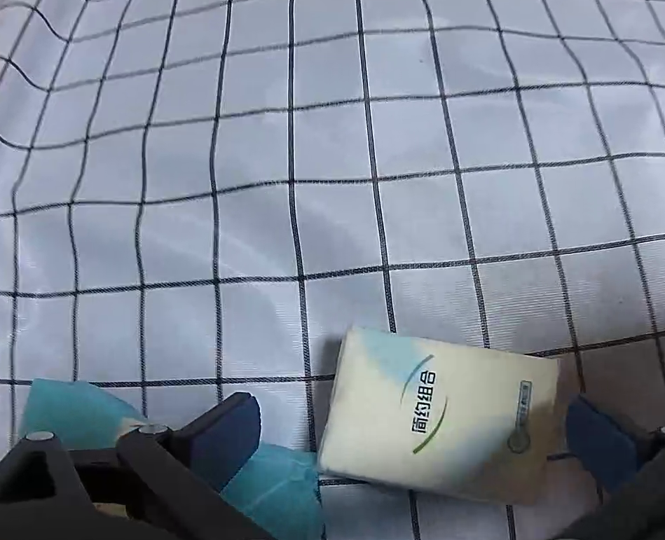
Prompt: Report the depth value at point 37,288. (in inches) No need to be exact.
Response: about 8 in

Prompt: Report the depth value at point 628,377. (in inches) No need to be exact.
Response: about 7 in

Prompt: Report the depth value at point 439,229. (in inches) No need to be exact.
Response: about 8 in

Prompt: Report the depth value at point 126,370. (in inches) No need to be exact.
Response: about 8 in

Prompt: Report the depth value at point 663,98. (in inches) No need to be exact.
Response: about 8 in

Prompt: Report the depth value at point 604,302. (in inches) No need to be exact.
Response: about 7 in

